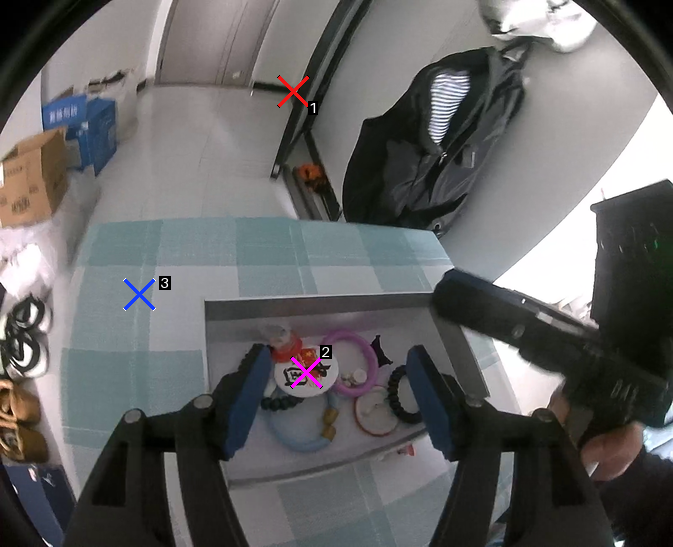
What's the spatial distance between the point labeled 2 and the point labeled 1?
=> Just about 237.4 cm.
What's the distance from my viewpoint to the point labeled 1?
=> Around 174.3 cm.
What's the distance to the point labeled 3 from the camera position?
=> Maybe 16.0 cm.
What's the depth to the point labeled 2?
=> Looks like 15.9 cm.
